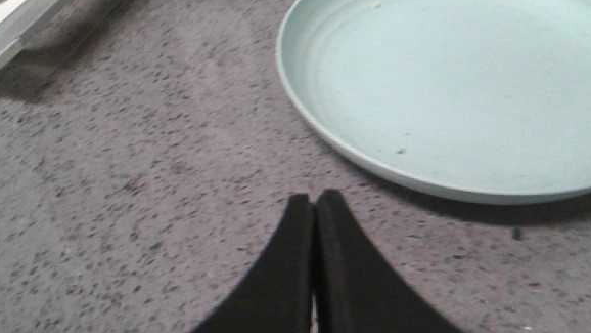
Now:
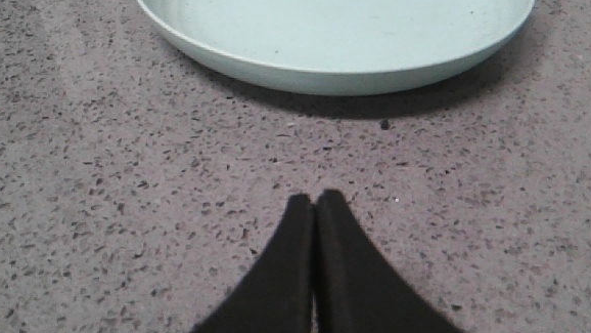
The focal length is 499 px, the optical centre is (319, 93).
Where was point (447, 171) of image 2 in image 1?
[581, 299]
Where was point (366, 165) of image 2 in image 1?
[497, 282]
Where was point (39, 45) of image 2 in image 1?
[194, 110]
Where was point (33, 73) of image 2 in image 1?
[191, 141]
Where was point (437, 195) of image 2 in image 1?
[569, 327]
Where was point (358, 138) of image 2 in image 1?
[489, 248]
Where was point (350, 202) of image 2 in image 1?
[481, 325]
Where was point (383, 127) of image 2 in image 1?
[516, 237]
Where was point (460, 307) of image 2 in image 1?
out of view
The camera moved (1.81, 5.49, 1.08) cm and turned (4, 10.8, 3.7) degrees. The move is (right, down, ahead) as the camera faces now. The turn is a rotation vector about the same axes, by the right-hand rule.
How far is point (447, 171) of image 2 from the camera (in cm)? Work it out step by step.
Same point in image 1: (581, 299)
Lens distortion: small
Without the rotation = (581, 299) rotated by (-4, -10.8, -3.7) degrees = (489, 309)
Shift in y = 309 − 171 = 138 px
Pixels from centre = 309 − 93 = 216 px
Depth = (focal length × move down − pixels from centre × move ahead) ÷ shift = (499 × 5.49 − 216 × 1.08) ÷ 138 = (2739.51 − 233.28) ÷ 138 = 2506.23 ÷ 138 = 18.2 cm
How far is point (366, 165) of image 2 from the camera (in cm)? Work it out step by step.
Same point in image 1: (497, 282)
Lens distortion: small
Without the rotation = (497, 282) rotated by (-4, -10.8, -3.7) degrees = (412, 304)
Shift in y = 304 − 165 = 139 px
Pixels from centre = 304 − 93 = 211 px
Depth = (focal length × move down − pixels from centre × move ahead) ÷ shift = (499 × 5.49 − 211 × 1.08) ÷ 139 = (2739.51 − 227.88) ÷ 139 = 2511.63 ÷ 139 = 18.1 cm
